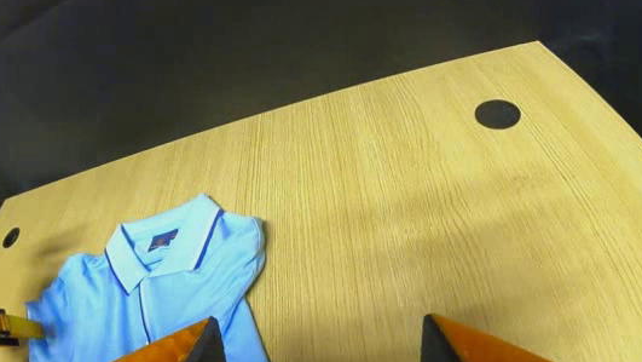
Q1. Which is farther out, pixel x=402, y=303 or the shirt at x=165, y=297?
A. the shirt at x=165, y=297 B. pixel x=402, y=303
A1. A

Q2. Let me know whether pixel x=533, y=80 is farther from the camera than 30cm.
A. No B. Yes
A2. B

Q3. What is the depth value of pixel x=94, y=345?
A. 23.8cm B. 33.3cm
A3. B

